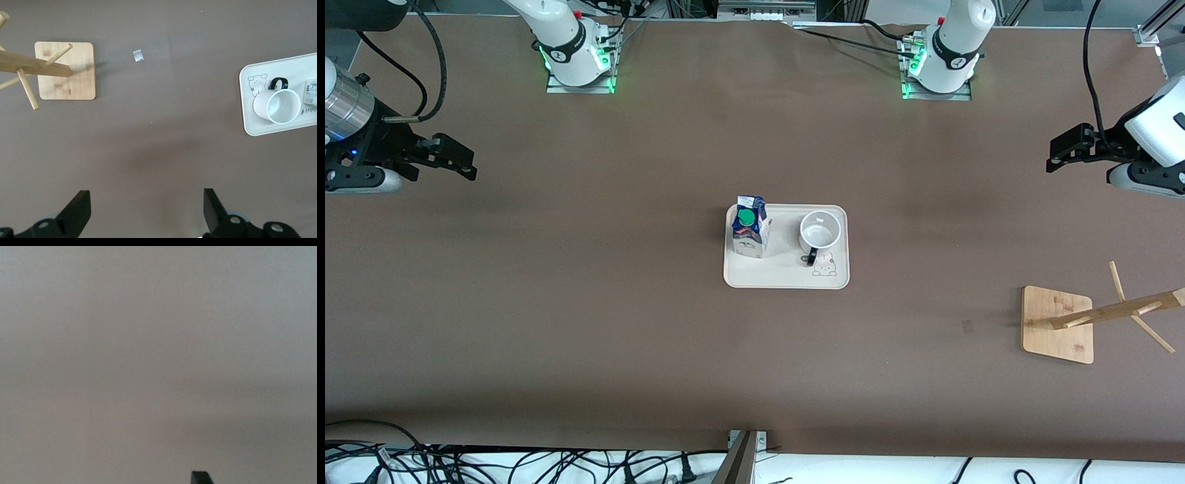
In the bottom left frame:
depth reading for the point at <95, 470>	0.595 m
direct distance the point at <95, 470>–the point at <272, 405>	0.335 m
the point at <272, 405> distance from viewpoint	0.605 m
estimated 3D distance, the point at <19, 247> to the point at <95, 309>	0.160 m
estimated depth of the point at <246, 348>	0.582 m
